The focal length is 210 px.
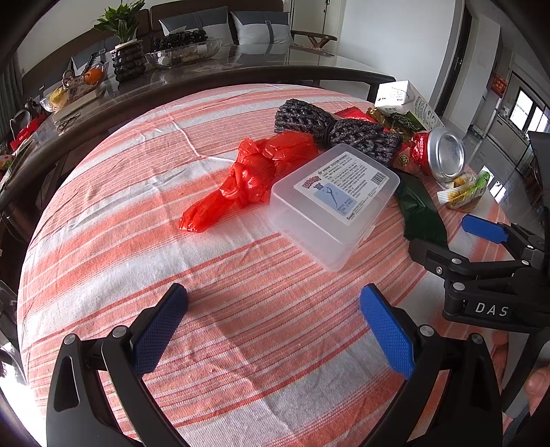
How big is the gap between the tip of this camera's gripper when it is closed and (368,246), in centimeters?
7.2

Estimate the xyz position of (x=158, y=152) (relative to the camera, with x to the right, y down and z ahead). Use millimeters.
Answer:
(-126, -85, 194)

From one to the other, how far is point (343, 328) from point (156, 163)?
0.214 meters

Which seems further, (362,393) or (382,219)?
(382,219)

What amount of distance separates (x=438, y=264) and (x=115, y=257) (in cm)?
22.3

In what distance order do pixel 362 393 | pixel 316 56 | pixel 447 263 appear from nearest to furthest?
pixel 362 393
pixel 447 263
pixel 316 56

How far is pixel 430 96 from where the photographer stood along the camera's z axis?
1.450m

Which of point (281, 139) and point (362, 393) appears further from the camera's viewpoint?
point (281, 139)

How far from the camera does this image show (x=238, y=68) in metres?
0.338

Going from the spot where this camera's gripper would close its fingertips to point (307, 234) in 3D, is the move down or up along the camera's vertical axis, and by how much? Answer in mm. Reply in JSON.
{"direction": "up", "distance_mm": 32}

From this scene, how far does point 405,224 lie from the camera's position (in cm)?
14.8

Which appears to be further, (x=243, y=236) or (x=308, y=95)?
(x=308, y=95)

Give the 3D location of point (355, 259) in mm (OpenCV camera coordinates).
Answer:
(54, 19, 132)

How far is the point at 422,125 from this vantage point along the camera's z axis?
0.186 m

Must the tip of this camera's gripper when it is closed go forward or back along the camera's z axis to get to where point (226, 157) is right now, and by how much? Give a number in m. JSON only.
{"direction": "forward", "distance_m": 0.058}

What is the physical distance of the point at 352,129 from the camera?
155mm

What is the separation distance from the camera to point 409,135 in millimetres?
202

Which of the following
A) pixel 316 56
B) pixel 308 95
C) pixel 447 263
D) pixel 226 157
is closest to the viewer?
pixel 447 263

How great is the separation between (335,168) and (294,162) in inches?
1.12

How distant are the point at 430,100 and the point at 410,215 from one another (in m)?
2.566

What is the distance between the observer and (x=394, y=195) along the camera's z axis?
169 millimetres

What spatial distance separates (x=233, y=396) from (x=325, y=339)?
0.058 meters

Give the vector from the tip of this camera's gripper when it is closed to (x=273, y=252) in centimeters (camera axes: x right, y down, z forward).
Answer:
(-0.1, -2.1, 0.2)

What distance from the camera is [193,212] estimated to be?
0.434ft

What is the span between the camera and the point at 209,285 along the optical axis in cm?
11.6

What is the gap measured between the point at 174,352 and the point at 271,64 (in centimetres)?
53.6

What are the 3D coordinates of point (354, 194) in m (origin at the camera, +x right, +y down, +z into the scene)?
(0.049, -0.022, 0.122)
